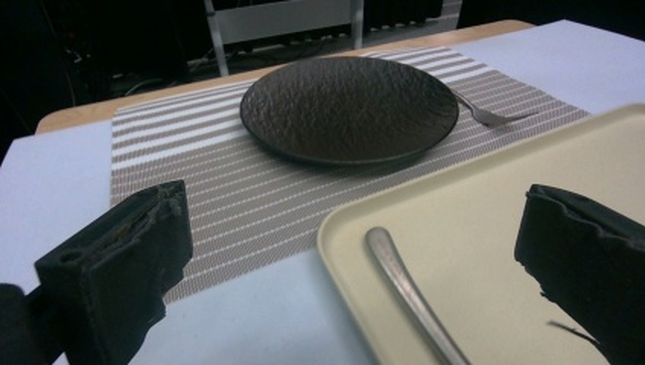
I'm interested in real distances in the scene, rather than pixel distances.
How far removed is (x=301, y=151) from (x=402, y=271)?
0.123m

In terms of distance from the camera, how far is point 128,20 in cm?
136.2

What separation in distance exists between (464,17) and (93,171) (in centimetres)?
158.1

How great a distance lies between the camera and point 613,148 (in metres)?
0.288

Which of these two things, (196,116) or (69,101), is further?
(69,101)

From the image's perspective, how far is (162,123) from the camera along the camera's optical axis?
1.120 feet

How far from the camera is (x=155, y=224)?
0.238 ft

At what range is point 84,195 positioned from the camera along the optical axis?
0.263 metres

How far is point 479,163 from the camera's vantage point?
263 millimetres

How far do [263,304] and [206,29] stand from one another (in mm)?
1675

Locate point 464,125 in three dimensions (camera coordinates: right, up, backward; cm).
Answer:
(14.0, 5.7, -32.4)

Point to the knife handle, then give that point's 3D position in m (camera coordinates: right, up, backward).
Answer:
(411,294), at (0.050, -0.063, -0.186)

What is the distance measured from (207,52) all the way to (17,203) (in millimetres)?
1614

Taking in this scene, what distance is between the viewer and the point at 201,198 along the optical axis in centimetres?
25.6

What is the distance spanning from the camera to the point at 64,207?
253mm

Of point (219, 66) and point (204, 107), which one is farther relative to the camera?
point (219, 66)

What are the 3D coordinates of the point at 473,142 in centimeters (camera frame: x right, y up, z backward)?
(13.9, 3.8, -30.3)

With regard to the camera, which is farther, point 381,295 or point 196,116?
point 196,116
